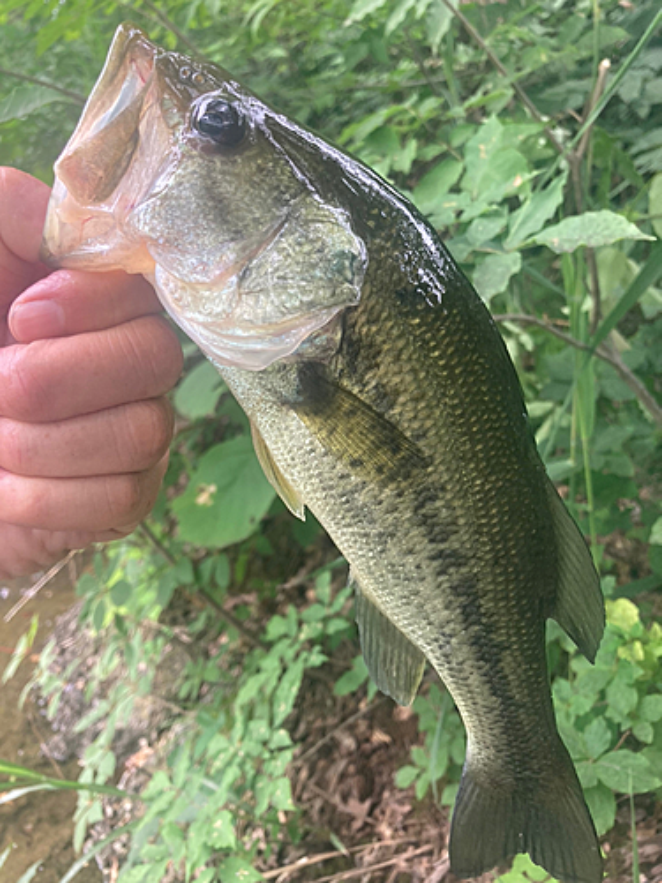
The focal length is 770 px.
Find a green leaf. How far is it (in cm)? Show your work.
Location: (588, 232)
Endpoints: (528, 241), (654, 237)
Size in the image = √((654 − 528)² + (241 − 237)²) = 126 px
True size ≈ 7.0 cm
Depth = focal length × true size ÷ size in the image = 770 × 7.0 ÷ 126 = 42.8 cm
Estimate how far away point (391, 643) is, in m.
0.42
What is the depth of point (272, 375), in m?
0.36
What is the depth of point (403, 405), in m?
0.35
